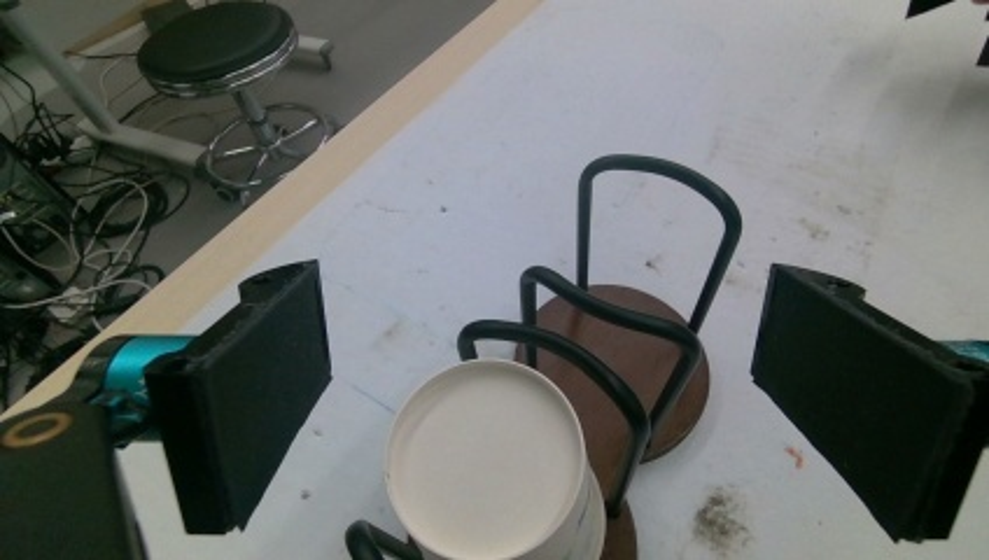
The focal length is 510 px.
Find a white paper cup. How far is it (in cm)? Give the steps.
Position in the image: (491, 467)
Opposite edges: (386, 459), (586, 459)
Span in the image = 586 − 386 = 200 px
Actual span ≈ 5.4 cm
Depth = focal length × actual span / span in the image = 510 × 5.4 / 200 = 13.8 cm
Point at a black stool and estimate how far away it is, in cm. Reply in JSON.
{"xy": [220, 47], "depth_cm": 98.3}
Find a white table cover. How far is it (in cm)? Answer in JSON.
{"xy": [749, 106], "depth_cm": 42.1}
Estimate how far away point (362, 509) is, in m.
0.260
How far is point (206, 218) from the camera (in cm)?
129.9
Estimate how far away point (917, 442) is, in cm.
6.5
